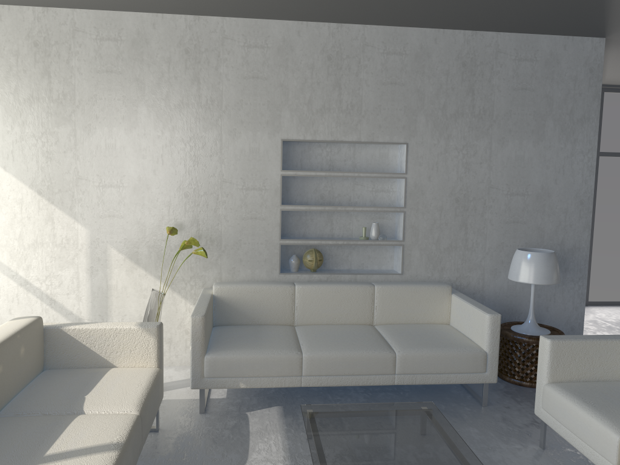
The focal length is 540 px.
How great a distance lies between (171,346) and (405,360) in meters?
1.74

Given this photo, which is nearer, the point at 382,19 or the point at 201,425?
the point at 201,425

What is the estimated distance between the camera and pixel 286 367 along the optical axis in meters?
3.17

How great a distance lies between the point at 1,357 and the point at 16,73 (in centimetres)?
218

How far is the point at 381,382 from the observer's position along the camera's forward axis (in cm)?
326

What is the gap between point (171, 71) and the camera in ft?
12.3

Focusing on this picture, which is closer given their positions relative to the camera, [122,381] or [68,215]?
[122,381]

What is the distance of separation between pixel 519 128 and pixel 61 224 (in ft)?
11.2

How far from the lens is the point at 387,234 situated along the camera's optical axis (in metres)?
4.24

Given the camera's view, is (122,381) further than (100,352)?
No

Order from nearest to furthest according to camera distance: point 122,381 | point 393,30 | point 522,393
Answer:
point 122,381
point 522,393
point 393,30

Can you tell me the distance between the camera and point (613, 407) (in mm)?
2453

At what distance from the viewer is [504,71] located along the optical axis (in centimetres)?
399

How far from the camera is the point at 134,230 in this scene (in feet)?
12.5

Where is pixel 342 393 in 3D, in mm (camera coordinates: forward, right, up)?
(3509, 212, -1054)

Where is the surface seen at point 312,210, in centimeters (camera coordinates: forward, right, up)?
(394, 2, 16)

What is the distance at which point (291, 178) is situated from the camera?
411 centimetres

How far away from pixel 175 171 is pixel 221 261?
2.39 feet

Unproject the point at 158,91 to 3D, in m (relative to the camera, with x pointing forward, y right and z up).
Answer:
(3.74, -1.05, 0.98)

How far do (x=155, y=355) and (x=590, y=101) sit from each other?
3.60 m

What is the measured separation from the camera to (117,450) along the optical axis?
6.57 feet

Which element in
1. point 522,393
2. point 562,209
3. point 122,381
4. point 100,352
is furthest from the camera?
point 562,209

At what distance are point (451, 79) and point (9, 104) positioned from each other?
3102 millimetres
